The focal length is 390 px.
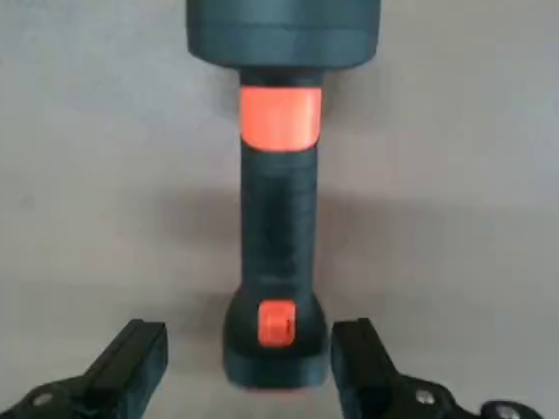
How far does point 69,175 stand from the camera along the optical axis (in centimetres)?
21.3

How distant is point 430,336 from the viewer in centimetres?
23.5

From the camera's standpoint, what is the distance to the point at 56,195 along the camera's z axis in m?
0.214

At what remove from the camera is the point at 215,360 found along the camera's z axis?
23.4 centimetres

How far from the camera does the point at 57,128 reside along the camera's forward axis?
208mm

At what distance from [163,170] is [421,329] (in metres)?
0.180

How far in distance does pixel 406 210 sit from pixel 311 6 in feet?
0.452

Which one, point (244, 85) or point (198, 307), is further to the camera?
point (198, 307)

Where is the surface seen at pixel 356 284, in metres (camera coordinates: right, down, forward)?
(0.046, 0.045, 0.228)

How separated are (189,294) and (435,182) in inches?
6.17

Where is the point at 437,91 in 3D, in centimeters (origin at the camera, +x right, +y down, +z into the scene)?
(8.7, -6.5, 21.1)

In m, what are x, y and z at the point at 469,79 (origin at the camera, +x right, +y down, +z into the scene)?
(0.105, -0.071, 0.211)

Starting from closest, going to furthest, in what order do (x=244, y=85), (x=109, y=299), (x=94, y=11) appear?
(x=244, y=85) < (x=94, y=11) < (x=109, y=299)

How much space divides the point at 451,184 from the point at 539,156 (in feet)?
0.174

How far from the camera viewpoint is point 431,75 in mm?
210

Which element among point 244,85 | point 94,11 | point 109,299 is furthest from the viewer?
point 109,299

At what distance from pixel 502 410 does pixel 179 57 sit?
0.663ft

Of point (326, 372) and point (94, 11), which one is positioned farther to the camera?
point (94, 11)

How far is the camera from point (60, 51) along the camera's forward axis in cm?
20.2

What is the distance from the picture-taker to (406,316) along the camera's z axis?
0.764ft

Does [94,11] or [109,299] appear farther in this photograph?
[109,299]

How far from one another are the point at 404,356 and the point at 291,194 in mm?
149

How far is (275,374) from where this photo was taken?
0.155 meters
